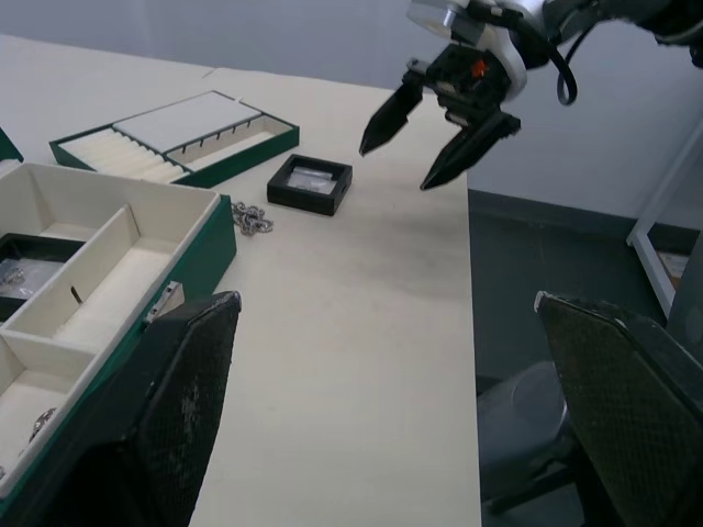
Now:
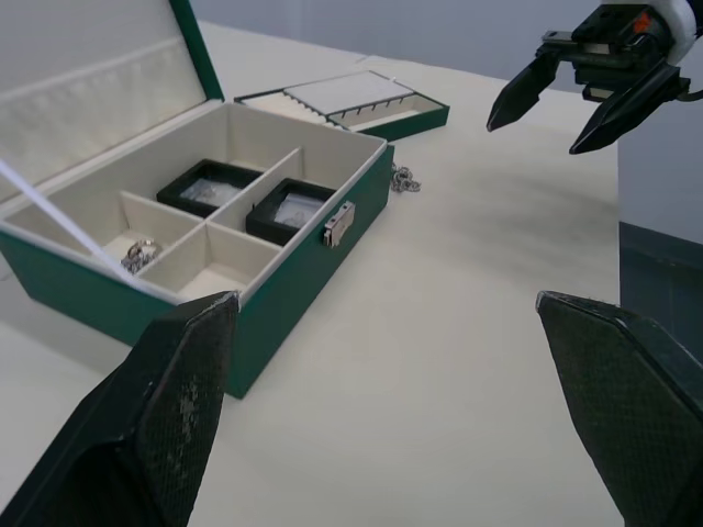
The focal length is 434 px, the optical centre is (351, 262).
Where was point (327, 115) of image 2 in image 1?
[165, 153]
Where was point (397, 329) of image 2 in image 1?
[249, 410]
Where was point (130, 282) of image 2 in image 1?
out of view
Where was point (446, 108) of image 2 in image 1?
[296, 128]
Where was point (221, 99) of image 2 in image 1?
[18, 159]
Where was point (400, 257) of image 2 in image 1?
[252, 317]
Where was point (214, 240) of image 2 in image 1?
[18, 349]
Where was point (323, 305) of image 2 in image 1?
hidden
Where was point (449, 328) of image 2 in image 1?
[306, 396]
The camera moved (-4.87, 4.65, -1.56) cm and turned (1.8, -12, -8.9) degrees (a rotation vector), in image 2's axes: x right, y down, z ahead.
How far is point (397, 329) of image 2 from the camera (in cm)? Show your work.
Match in image 1: (249, 410)
Lens distortion: small
Without the rotation = (249, 410) rotated by (-1.8, 12, 8.9) degrees = (319, 410)
Disparity in y = 410 - 329 = 81 px
Pixels from centre = 410 - 262 = 148 px
Depth = (focal length * move down - pixels from centre * move ahead) / disparity = (434 * 4.65 - 148 * (-1.56)) / 81 = (2018.1 - (-230.88)) / 81 = 2248.98 / 81 = 27.8 cm
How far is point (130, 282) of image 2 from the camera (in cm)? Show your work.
Match in image 1: out of view, so can't triangulate
Estimated depth: about 20.9 cm
